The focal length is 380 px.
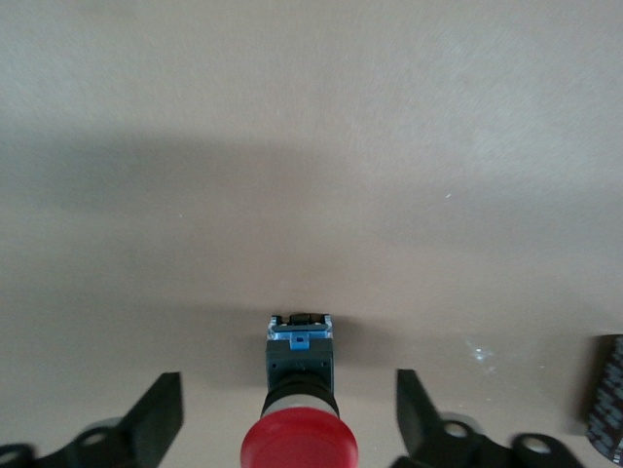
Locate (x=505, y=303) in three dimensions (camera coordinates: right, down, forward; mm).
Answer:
(97, 33, 191)

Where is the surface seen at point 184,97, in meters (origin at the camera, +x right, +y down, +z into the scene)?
(-0.055, -0.060, 0.160)

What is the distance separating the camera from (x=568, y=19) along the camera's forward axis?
0.157 metres

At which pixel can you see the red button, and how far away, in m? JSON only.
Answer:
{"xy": [300, 389], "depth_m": 0.156}

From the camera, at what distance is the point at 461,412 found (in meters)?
0.208

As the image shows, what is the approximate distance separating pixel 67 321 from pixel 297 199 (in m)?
0.129

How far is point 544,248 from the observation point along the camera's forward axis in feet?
0.602

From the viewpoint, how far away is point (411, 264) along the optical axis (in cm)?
18.4

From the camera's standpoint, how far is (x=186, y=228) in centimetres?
17.5

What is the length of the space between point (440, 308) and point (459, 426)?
9.0 cm

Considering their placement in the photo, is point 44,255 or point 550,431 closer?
point 44,255

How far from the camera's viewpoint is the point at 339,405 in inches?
8.04

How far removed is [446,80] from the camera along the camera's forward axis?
0.530ft

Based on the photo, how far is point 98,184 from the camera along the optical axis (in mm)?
169

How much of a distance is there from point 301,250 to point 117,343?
0.105m

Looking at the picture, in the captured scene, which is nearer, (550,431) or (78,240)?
(78,240)

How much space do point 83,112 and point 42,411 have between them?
157 millimetres

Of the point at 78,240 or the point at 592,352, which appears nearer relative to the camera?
the point at 78,240
